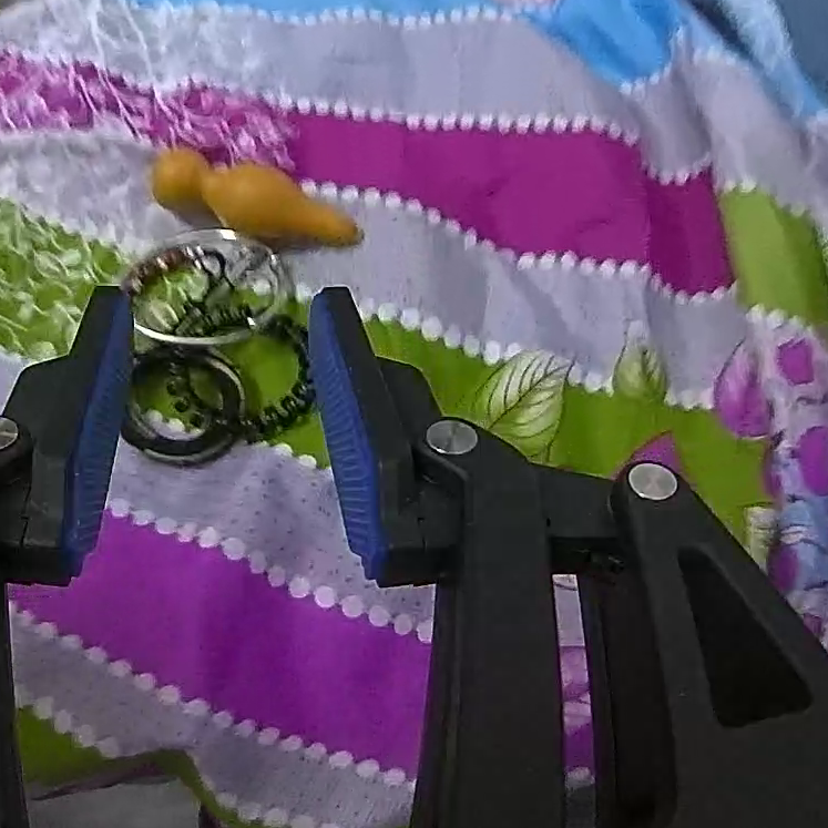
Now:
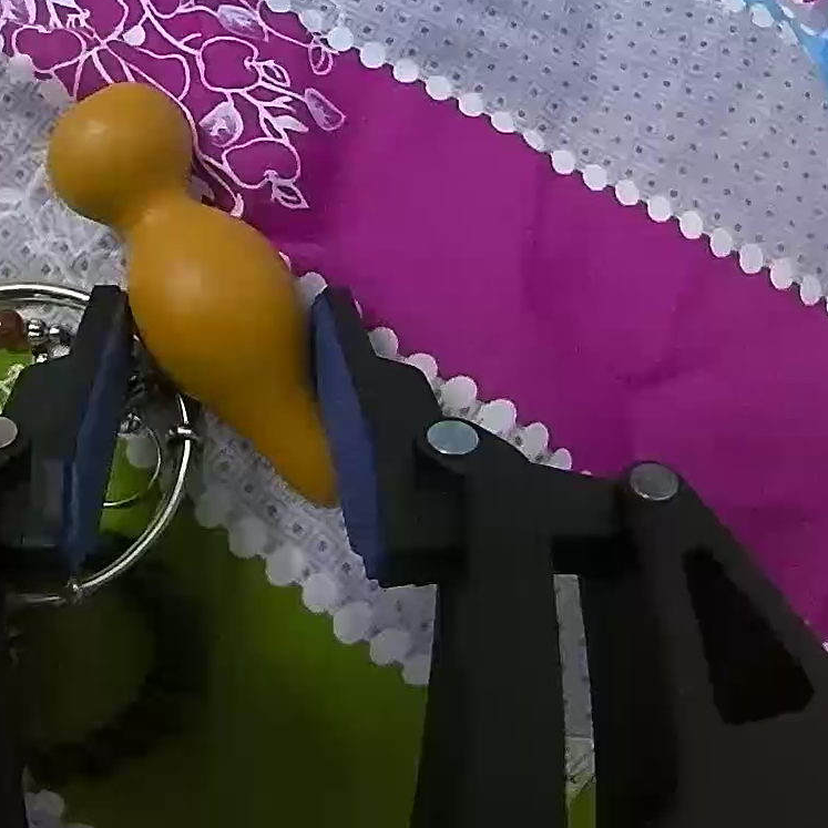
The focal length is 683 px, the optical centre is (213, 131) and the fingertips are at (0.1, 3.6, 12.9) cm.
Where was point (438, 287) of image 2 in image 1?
[366, 181]
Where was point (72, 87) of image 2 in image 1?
[172, 146]
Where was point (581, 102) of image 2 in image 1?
[412, 88]
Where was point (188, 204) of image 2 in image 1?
[246, 170]
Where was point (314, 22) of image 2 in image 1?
[270, 96]
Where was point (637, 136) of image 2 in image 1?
[445, 93]
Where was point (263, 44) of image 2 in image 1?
[251, 111]
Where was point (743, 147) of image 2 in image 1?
[500, 78]
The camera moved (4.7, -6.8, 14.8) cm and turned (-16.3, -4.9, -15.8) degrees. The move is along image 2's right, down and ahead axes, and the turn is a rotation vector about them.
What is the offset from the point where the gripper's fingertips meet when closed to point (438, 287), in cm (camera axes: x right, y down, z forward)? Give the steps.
In image 1: (366, 181)
Lens distortion: small
With the camera's turn undone = (366, 181) rotated by (16.3, 4.9, 15.8) degrees = (437, 36)
Disparity in y = 36 − 287 = -251 px
Pixels from centre = 36 − 131 = -95 px
Depth = (focal length × move down − pixels from centre × move ahead) / disparity = (683 × (-6.8) − (-95) × 14.8) / (-251) = (-4644.4 − (-1406)) / (-251) = -3238.4 / (-251) = 12.9 cm
Right of the camera ≈ 4.5 cm
Down from the camera ≈ 3.1 cm
From the fingertips = (right, down, depth) − fingertips = (4.5, 3.1, 12.9) − (0.1, 3.6, 12.9) = (4.4, -0.5, 0.0) cm
If I closed now, would that point be between the fingertips? maybe
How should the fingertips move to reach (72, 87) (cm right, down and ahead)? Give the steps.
In image 1: (172, 146)
Lens distortion: small
With the camera's turn undone = (172, 146) rotated by (16.3, 4.9, 15.8) degrees = (255, -54)
Disparity in x = 255 − 72 = 183 px
Pixels from centre = 255 − 213 = 42 px
Depth = (focal length × move right − pixels from centre × move ahead) / disparity = (683 × 4.7 − 42 × 14.8) / 183 = (3210.1 − 621.6) / 183 = 2588.5 / 183 = 14.1 cm
Right of the camera = (x − centre x) × depth / focal length = (72 − 213) × 14.1 / 683 = -2.9 cm
Down from the camera = (y − centre y) × depth / focal length = (87 − 131) × 14.1 / 683 = -0.9 cm
From the fingertips = (right, down, depth) − fingertips = (-2.9, -0.9, 14.1) − (0.1, 3.6, 12.9) = (-3.0, -4.5, 1.2) cm
If I closed now, would that point be between the fingertips? no
